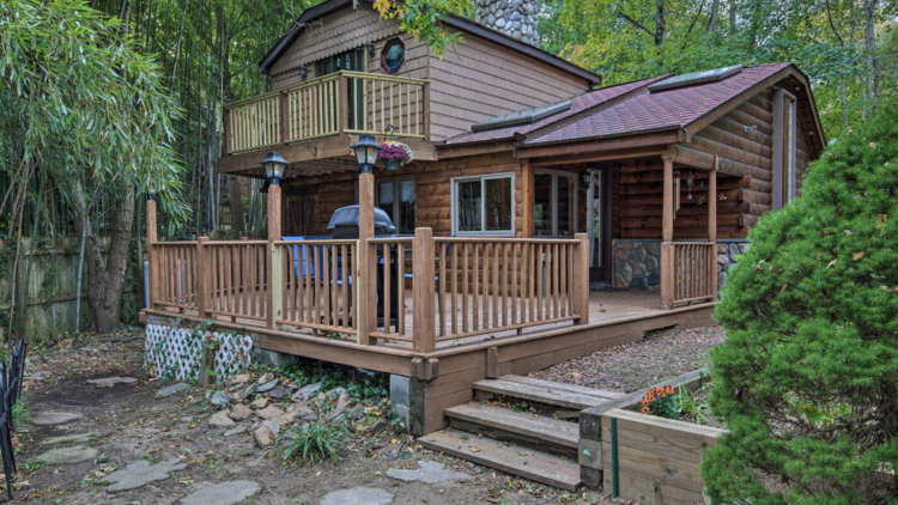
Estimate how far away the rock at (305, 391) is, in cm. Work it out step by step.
Endpoints: (291, 399), (322, 384)
Actual size ≈ 30.1 cm
Apparent size = sqrt((322 - 291)^2 + (399 - 384)^2) = 34 px
Focal length ≈ 590 px
Distance = focal length * actual size / apparent size = 590 * 30.1 / 34 = 522.3 cm
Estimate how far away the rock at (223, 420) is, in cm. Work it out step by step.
Endpoints: (208, 423), (235, 423)
Actual size ≈ 23.0 cm
Apparent size = 235 - 208 = 27 px
Distance = focal length * actual size / apparent size = 590 * 23.0 / 27 = 502.6 cm
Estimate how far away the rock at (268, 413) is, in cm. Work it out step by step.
Endpoints: (259, 417), (281, 409)
Actual size ≈ 19.7 cm
Apparent size = sqrt((281 - 259)^2 + (417 - 409)^2) = 23 px
Distance = focal length * actual size / apparent size = 590 * 19.7 / 23 = 505.3 cm
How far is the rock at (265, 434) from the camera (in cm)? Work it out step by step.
Endpoints: (265, 420), (265, 447)
Actual size ≈ 20.6 cm
Apparent size = 447 - 420 = 27 px
Distance = focal length * actual size / apparent size = 590 * 20.6 / 27 = 450.1 cm
